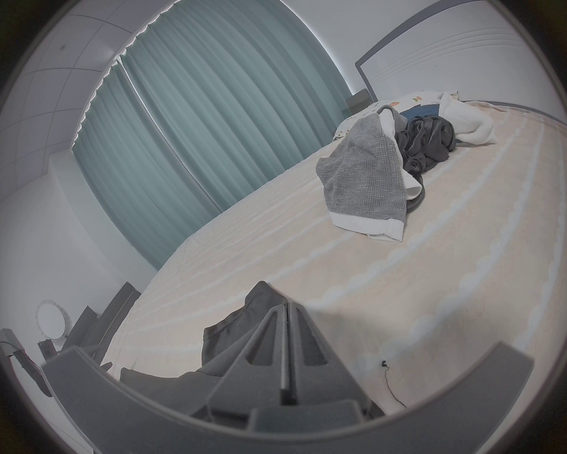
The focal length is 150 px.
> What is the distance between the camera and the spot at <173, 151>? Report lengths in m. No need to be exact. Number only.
1.3
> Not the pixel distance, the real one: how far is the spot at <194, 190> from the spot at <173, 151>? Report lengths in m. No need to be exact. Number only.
0.5
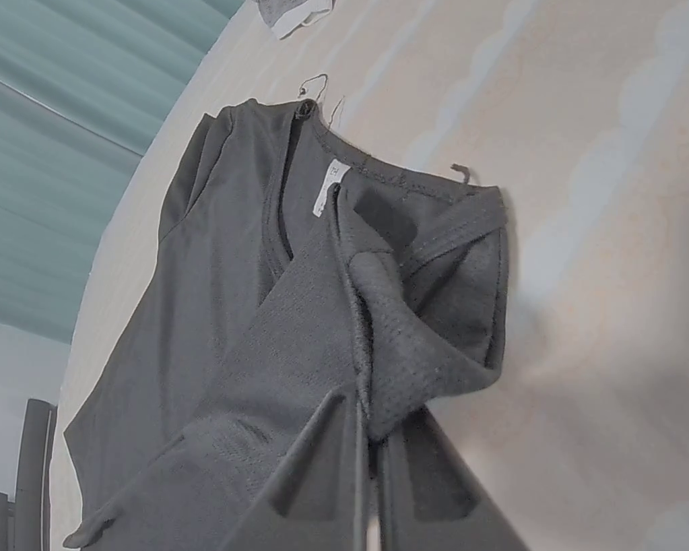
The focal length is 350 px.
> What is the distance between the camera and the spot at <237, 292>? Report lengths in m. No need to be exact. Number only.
0.2
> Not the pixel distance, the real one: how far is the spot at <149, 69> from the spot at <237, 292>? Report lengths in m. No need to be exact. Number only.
1.6
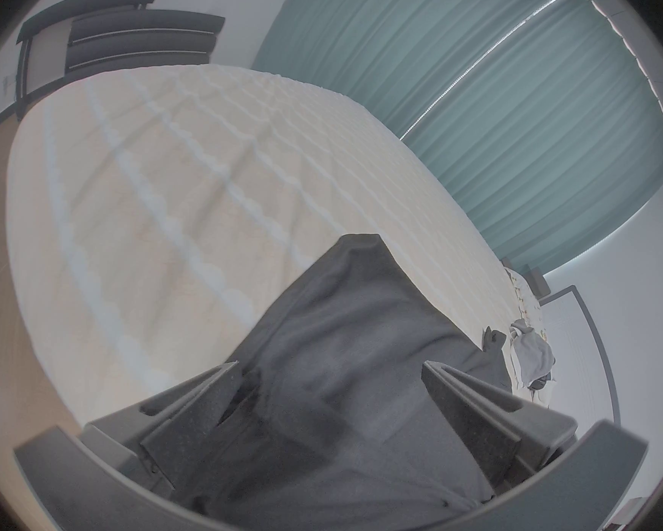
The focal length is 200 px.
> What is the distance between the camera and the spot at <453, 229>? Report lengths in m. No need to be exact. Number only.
0.6
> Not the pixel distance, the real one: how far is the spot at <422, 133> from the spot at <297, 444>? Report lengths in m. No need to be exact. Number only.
1.7
